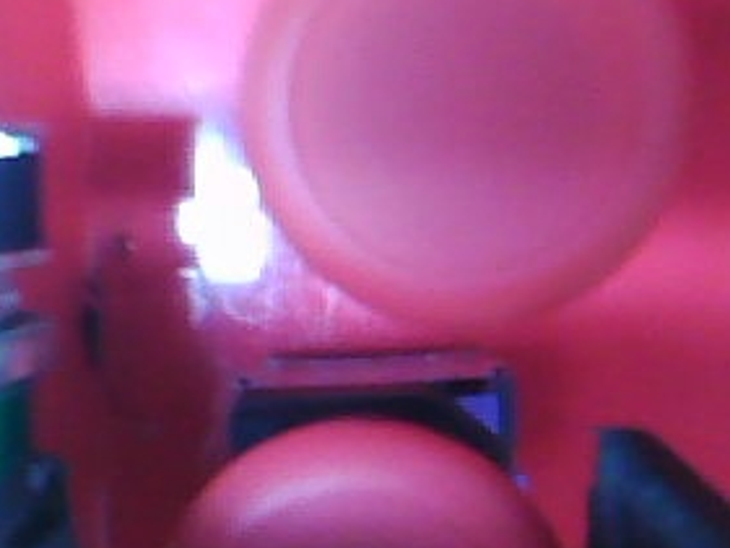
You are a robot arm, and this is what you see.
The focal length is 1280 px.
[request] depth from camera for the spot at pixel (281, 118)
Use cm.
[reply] 10.7 centimeters
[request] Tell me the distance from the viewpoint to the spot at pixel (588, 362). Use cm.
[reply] 18.7 centimeters
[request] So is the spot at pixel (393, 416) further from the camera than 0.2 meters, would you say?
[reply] No
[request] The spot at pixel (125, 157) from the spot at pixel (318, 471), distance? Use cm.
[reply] 8.6 centimeters
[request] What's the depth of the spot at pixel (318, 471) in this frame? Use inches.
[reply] 4.4 inches
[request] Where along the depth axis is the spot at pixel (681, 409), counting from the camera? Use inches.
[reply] 7.4 inches
